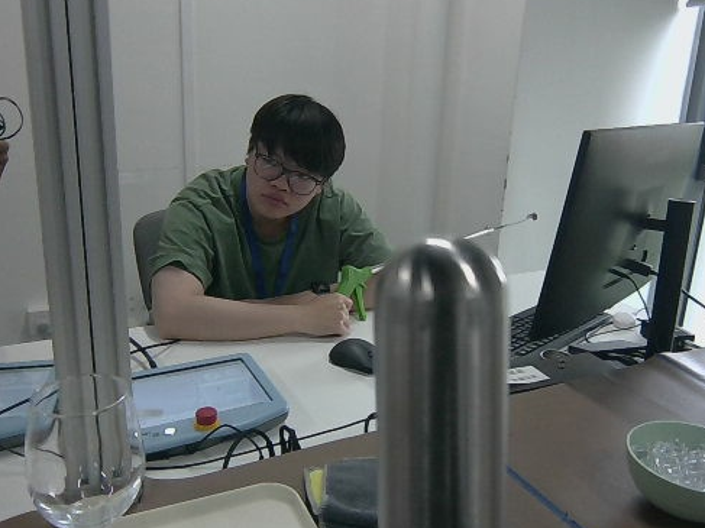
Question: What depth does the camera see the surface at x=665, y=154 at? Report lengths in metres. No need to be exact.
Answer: About 1.14m

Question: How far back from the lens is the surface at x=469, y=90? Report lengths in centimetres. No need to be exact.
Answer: About 242cm

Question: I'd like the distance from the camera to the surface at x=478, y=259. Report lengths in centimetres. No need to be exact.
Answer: About 10cm

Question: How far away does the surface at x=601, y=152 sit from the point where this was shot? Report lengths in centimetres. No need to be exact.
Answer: About 94cm

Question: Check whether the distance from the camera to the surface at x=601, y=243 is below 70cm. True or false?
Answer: False

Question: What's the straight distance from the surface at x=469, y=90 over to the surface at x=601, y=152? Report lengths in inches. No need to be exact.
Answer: About 61in

